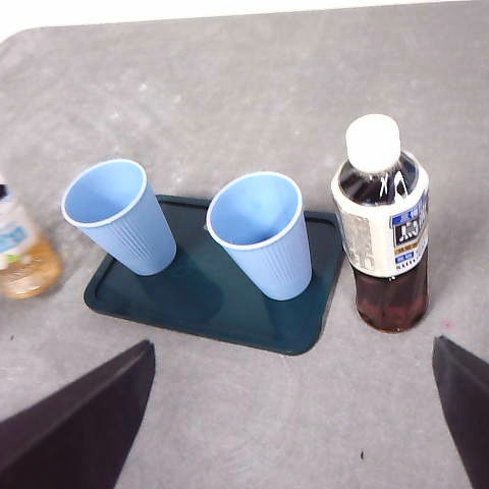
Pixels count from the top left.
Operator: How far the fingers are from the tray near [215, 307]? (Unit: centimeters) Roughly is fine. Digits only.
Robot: 35
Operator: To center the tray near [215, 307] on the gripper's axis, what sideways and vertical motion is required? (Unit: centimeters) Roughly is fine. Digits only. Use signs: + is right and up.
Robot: -8, -15
